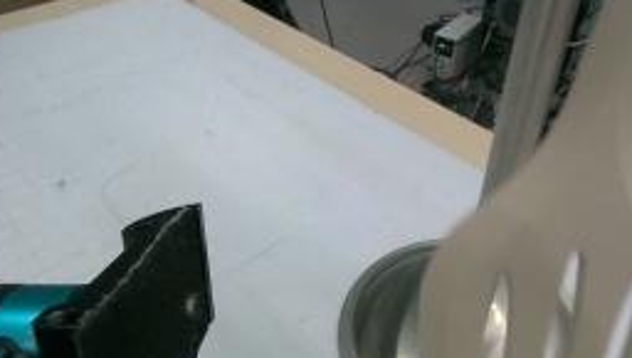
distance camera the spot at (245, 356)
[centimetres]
Around 29.7 cm

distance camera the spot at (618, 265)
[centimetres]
Around 13.4 cm

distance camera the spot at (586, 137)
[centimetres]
Around 12.6 cm

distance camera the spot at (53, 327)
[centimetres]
Around 6.4 cm

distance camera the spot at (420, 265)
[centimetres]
Around 33.5 cm

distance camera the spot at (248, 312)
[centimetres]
Around 32.0 cm

